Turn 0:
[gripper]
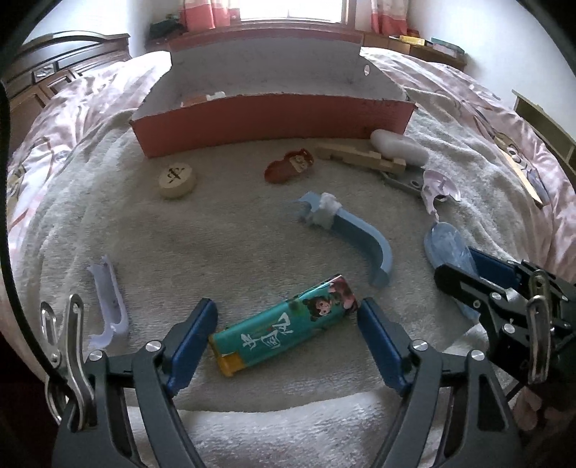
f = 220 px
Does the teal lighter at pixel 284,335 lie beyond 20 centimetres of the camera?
No.
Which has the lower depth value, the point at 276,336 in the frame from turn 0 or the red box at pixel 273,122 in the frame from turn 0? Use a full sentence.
Of the two, the point at 276,336 in the frame from turn 0 and the red box at pixel 273,122 in the frame from turn 0, the one nearest the camera is the point at 276,336 in the frame from turn 0.
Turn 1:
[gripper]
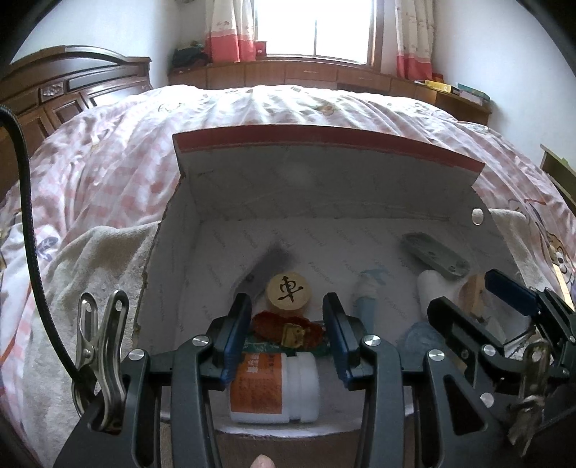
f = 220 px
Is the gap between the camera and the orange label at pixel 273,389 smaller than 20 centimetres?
Yes.
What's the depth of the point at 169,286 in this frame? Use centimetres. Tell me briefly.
The point at 169,286 is at a depth of 12.8 centimetres.
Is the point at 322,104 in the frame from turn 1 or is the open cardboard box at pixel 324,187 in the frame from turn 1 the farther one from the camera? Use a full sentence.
Comparing how far the point at 322,104 in the frame from turn 1 and the open cardboard box at pixel 324,187 in the frame from turn 1 are from the camera, the farther is the point at 322,104 in the frame from turn 1.
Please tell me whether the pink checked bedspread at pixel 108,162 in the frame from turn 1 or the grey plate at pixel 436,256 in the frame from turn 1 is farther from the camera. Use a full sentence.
Comparing the grey plate at pixel 436,256 in the frame from turn 1 and the pink checked bedspread at pixel 108,162 in the frame from turn 1, the more distant object is the pink checked bedspread.
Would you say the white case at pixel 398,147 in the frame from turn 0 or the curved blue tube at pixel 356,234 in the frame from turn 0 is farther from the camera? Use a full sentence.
Of the white case at pixel 398,147 in the frame from turn 0 and the curved blue tube at pixel 356,234 in the frame from turn 0, the one farther from the camera is the white case.
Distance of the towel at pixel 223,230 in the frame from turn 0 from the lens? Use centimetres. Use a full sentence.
In camera coordinates, the towel at pixel 223,230 in the frame from turn 0 has a depth of 14.2 centimetres.
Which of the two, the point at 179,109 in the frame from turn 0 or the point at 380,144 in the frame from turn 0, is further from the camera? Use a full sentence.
Of the point at 179,109 in the frame from turn 0 and the point at 380,144 in the frame from turn 0, the one farther from the camera is the point at 380,144 in the frame from turn 0.
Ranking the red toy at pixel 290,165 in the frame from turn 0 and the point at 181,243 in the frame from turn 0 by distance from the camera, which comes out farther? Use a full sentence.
Between the red toy at pixel 290,165 in the frame from turn 0 and the point at 181,243 in the frame from turn 0, the greater distance from the camera belongs to the red toy at pixel 290,165 in the frame from turn 0.
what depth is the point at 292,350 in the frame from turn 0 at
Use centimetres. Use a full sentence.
The point at 292,350 in the frame from turn 0 appears at a camera distance of 10.8 centimetres.
